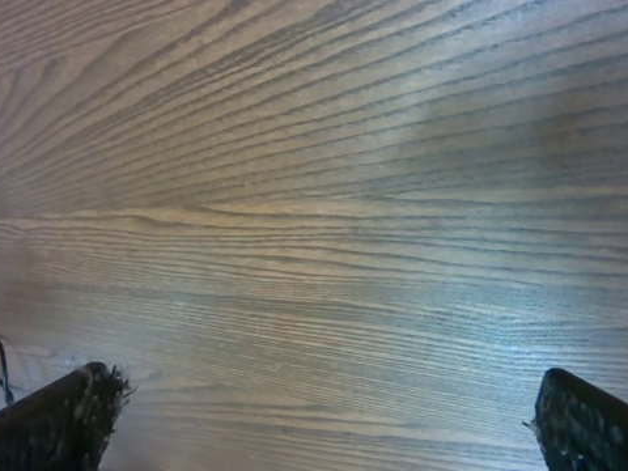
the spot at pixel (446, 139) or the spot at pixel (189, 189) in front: the spot at pixel (446, 139)
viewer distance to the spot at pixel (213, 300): 33.8 centimetres
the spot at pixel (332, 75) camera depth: 22.5 centimetres
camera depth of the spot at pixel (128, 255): 36.8 centimetres
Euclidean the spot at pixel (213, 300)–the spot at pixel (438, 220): 19.3 centimetres
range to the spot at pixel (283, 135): 25.4 centimetres
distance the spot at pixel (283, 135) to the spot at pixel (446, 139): 9.6 centimetres
